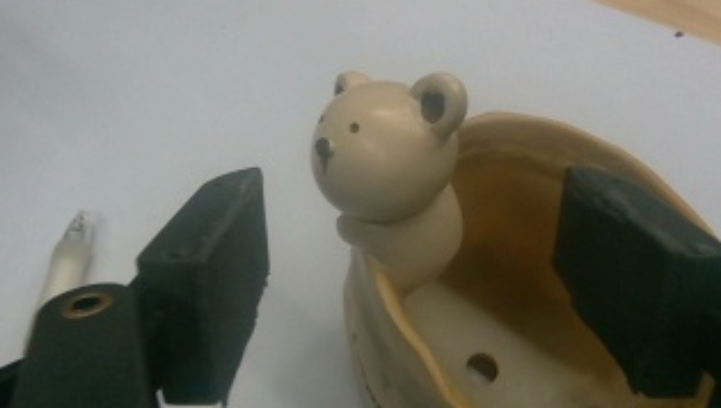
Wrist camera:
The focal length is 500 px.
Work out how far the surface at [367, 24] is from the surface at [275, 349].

19.0 centimetres.

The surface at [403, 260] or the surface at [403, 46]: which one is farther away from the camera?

The surface at [403, 46].

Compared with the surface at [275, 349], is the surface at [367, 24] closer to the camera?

Nope.

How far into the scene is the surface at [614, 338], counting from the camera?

7.9 centimetres.

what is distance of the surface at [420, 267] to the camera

9.3 centimetres.

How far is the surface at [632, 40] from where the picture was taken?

26.1 centimetres.

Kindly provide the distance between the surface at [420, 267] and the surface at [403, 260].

0.4 centimetres.

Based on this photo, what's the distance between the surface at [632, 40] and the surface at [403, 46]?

12.3 centimetres.

